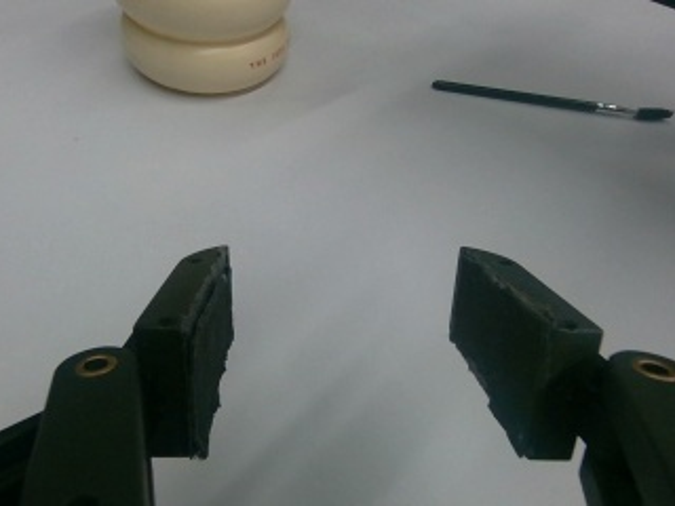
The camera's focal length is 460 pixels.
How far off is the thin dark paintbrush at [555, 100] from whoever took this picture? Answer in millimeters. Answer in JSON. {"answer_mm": 324}
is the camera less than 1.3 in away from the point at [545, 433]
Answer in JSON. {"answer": false}
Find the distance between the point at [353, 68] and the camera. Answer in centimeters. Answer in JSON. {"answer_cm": 31.5}
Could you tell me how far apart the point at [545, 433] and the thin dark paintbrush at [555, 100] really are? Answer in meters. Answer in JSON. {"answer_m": 0.304}
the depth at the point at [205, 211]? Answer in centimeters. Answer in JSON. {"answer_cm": 21.5}
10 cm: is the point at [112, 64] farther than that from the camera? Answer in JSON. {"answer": true}
